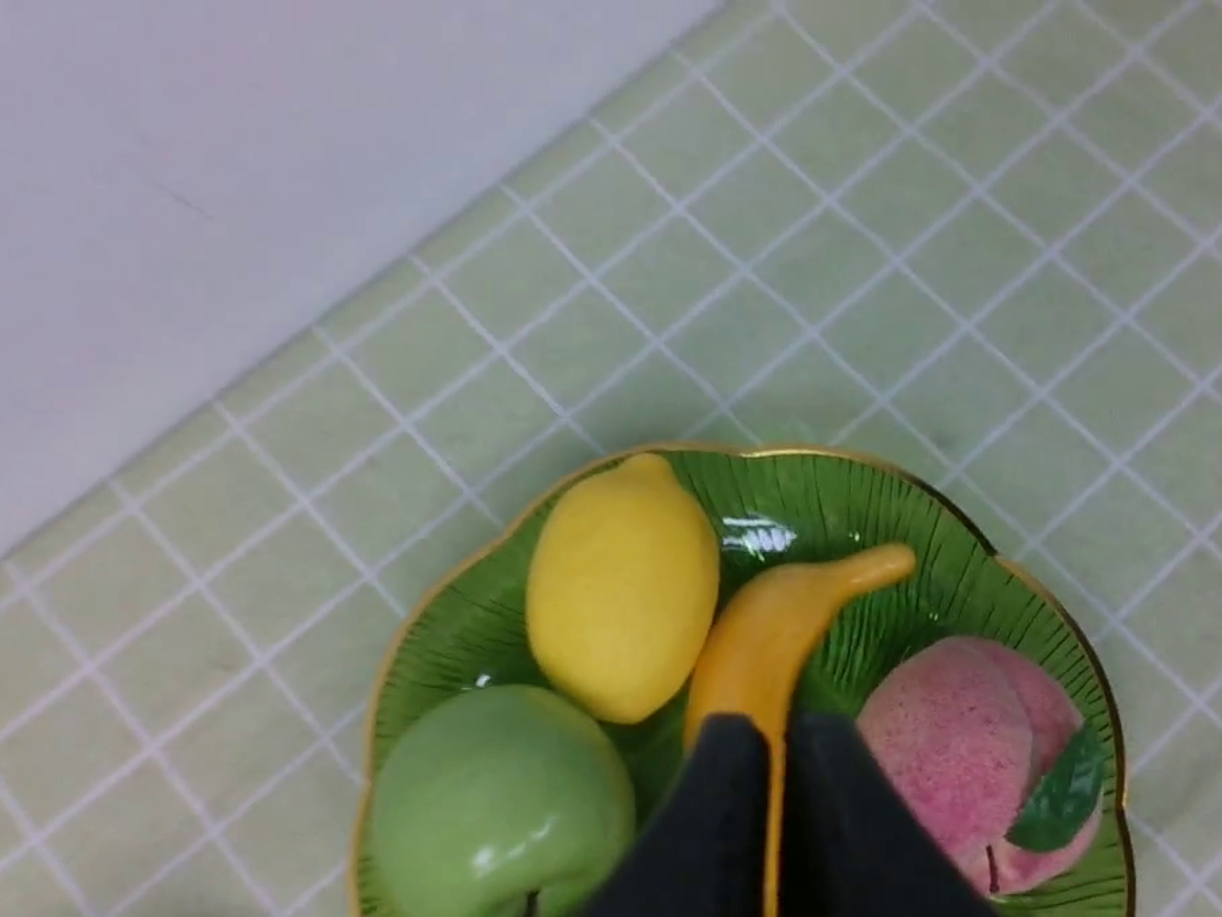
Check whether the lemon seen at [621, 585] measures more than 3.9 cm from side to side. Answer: Yes.
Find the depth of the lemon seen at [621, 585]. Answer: Roughly 368 mm.
